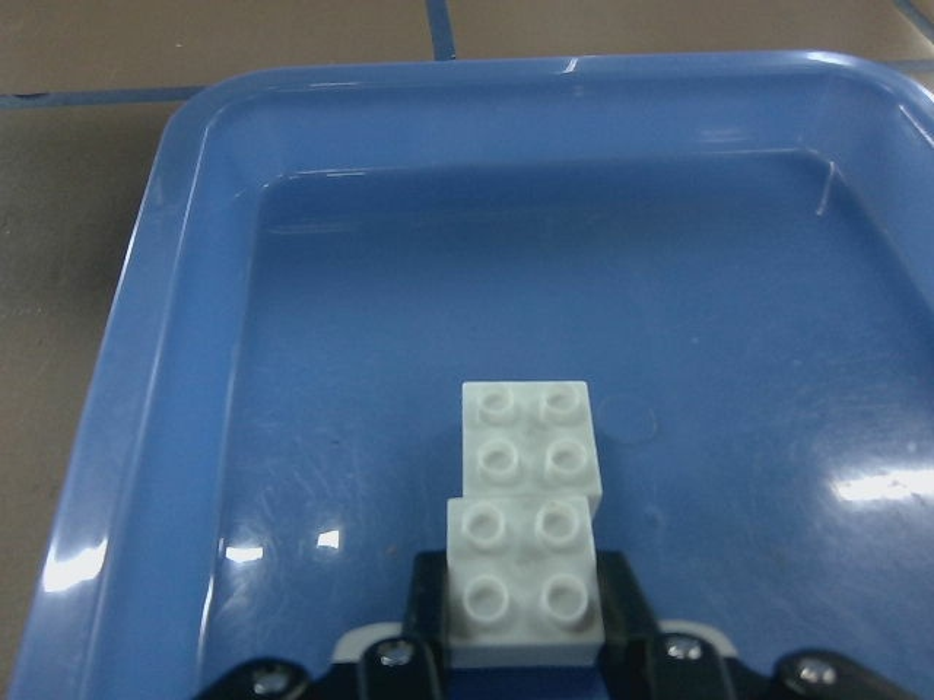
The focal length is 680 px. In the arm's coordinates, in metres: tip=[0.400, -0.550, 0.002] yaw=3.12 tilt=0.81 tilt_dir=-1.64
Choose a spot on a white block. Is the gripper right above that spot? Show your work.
White block: pixel (530, 444)
Where the gripper would land: (519, 594)
Gap right in the image ≈ 0.002 m
Gap up in the image ≈ 0.027 m
Image right, in the arm's axes = (cos(yaw), sin(yaw)) = (cos(3.12), sin(3.12)) = (-1.000, 0.022)
Image up, in the arm's axes = (-sin(yaw), cos(yaw)) = (-0.022, -1.000)
Move = gap right * image right + gap up * image up = 0.002 * (-1.000, 0.022) + 0.027 * (-0.022, -1.000) = (-0.003, -0.027) m
New position = tip + move = (0.400, -0.550) + (-0.003, -0.027) = (0.397, -0.577) m
Distance to move = sqrt((-0.003)^2 + (-0.027)^2) = 0.027 m
Lined up (within 0.02 m)? 0.027 >= 0.02, so no
